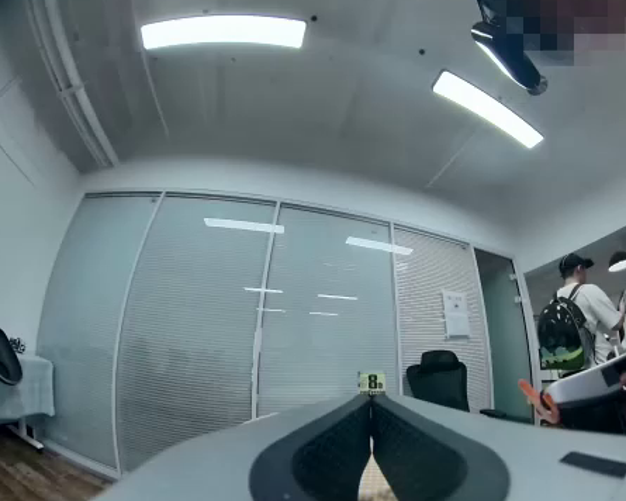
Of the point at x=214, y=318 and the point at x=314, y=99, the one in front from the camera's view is the point at x=214, y=318.
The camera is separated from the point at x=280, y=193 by 2.03 m.
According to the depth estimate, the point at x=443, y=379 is 1.22 m from the camera.
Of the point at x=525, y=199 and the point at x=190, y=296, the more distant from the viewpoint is the point at x=525, y=199.
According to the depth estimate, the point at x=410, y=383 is 1.28 m from the camera.
